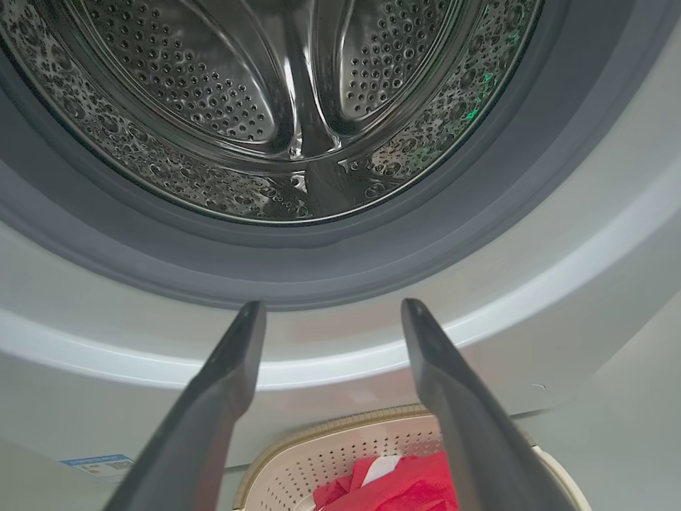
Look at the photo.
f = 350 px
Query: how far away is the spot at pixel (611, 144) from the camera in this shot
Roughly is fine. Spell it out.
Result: nineteen centimetres
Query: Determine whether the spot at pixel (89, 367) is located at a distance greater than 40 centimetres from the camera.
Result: no
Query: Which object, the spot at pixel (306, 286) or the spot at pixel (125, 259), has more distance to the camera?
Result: the spot at pixel (306, 286)
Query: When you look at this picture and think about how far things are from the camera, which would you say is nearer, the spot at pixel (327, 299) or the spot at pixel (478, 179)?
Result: the spot at pixel (478, 179)
